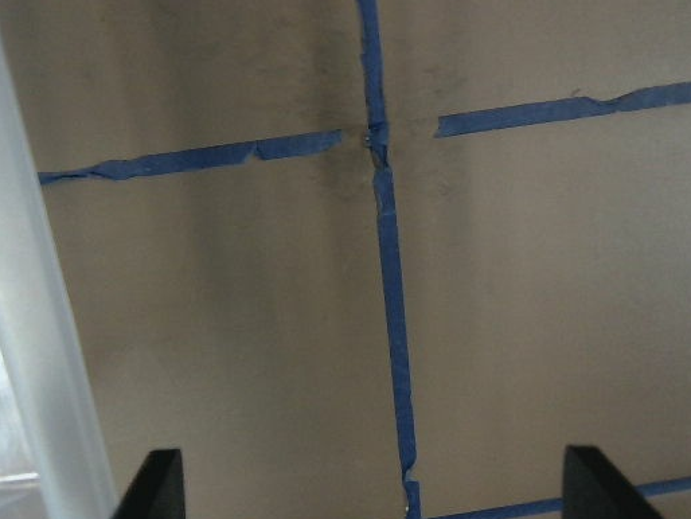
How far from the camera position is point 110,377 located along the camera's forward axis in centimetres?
32.7

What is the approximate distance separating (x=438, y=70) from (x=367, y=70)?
3.3 centimetres

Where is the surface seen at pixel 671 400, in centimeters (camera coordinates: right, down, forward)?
(18.9, 8.1, 36.8)

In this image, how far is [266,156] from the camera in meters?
0.293

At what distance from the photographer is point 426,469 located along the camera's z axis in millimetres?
370

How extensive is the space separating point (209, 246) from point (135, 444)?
12.4 centimetres

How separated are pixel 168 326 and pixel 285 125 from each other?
120 mm

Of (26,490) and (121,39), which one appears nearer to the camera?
(121,39)

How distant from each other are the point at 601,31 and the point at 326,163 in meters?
0.142

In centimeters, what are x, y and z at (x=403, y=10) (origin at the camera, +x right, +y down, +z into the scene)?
(2.6, -11.2, 27.5)

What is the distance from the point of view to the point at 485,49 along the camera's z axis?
0.934 ft

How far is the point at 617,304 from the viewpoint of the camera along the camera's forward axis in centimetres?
34.1

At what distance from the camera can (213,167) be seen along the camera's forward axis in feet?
0.958

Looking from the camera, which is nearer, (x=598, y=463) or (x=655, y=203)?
(x=598, y=463)

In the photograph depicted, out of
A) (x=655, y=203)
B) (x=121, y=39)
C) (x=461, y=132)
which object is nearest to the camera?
(x=121, y=39)

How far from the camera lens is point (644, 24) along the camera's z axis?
288 millimetres

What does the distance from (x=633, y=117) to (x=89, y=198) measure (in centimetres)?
26.6

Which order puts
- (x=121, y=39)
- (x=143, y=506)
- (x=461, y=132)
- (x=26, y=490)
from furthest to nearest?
(x=26, y=490)
(x=461, y=132)
(x=121, y=39)
(x=143, y=506)

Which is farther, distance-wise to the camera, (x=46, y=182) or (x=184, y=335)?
(x=184, y=335)

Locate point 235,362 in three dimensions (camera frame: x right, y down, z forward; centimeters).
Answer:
(-5.8, 5.5, 33.1)

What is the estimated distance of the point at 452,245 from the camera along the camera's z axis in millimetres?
319

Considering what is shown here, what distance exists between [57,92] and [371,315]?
0.186m

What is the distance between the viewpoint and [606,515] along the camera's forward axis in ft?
0.411
